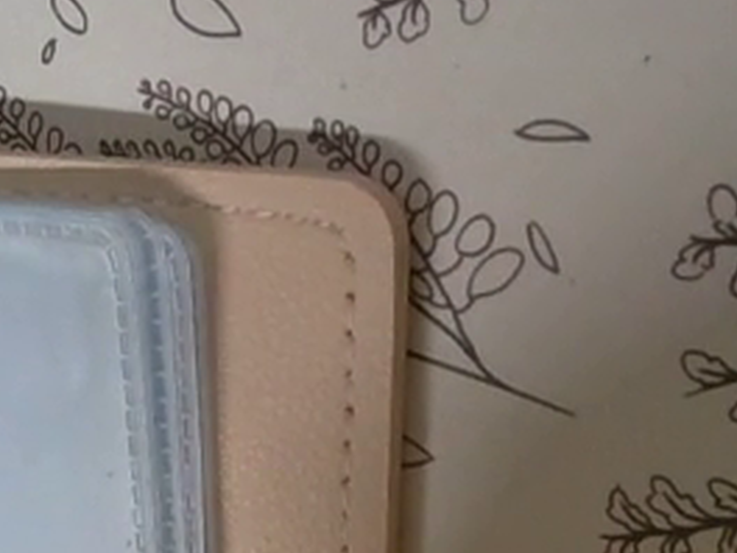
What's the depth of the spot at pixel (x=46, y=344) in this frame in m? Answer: 0.090 m
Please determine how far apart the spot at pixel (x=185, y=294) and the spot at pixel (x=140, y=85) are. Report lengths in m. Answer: 0.018 m
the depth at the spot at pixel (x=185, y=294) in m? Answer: 0.085 m
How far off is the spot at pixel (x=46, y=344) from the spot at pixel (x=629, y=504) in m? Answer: 0.048 m
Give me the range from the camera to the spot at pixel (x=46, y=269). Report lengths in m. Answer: 0.088 m
